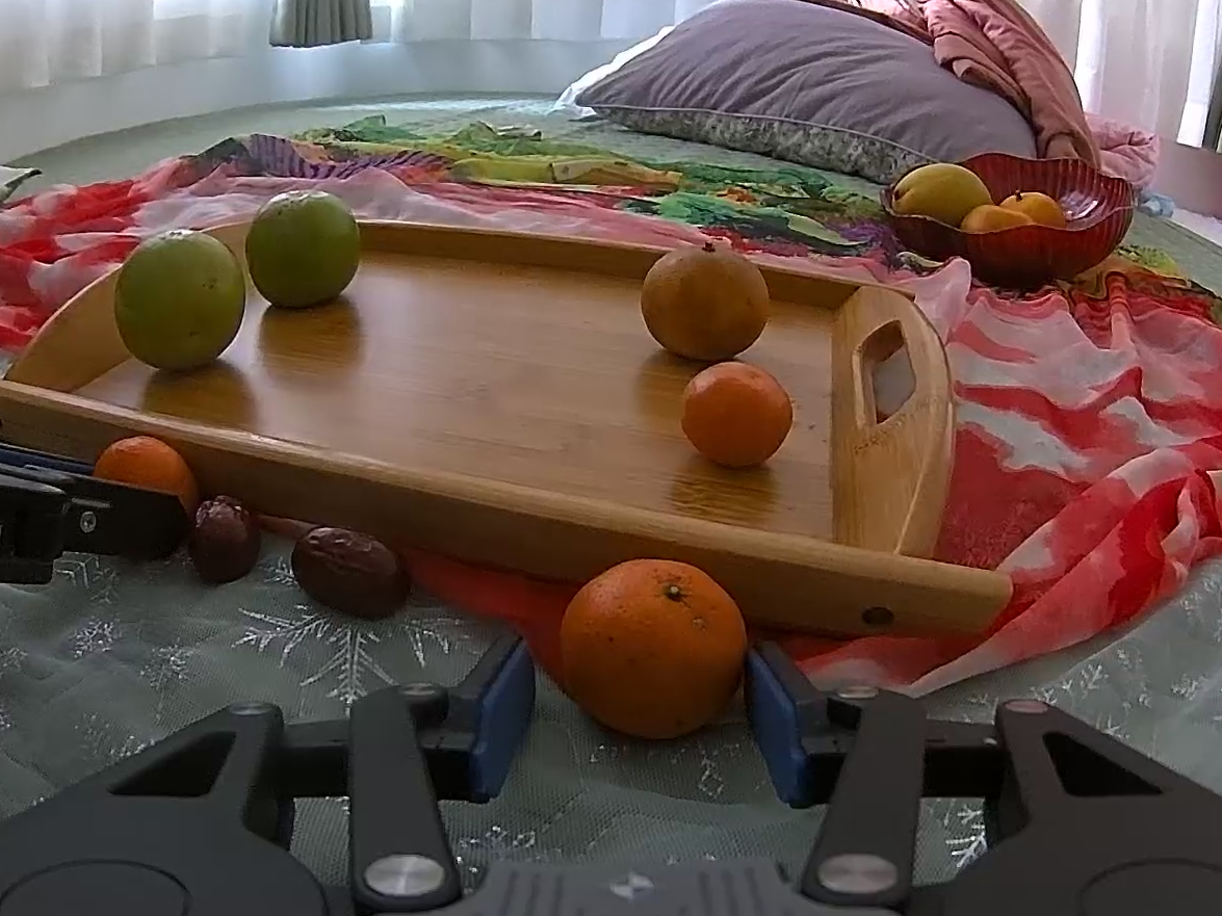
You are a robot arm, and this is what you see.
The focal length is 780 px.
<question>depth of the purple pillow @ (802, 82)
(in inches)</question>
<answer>Approximately 36.6 inches.</answer>
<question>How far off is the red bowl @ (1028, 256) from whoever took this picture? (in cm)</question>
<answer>Approximately 49.5 centimetres.</answer>
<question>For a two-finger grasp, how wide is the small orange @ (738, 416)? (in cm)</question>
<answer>Approximately 3.4 centimetres.</answer>
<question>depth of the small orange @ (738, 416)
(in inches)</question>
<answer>Approximately 9.2 inches.</answer>
